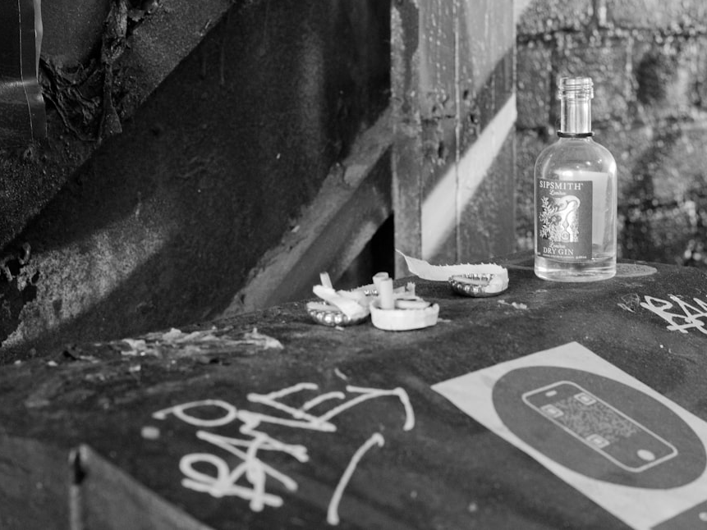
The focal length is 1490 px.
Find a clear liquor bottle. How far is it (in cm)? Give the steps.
Location: (576, 196)
Edge pixels: (574, 280), (576, 78)
Apparent size = √((576 - 574)² + (280 - 78)²) = 202 px
True size ≈ 10.5 cm
Distance from the camera = focal length × true size / apparent size = 1490 × 10.5 / 202 = 77.5 cm
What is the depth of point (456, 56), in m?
0.992
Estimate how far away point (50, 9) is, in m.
0.838
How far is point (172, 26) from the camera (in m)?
0.876
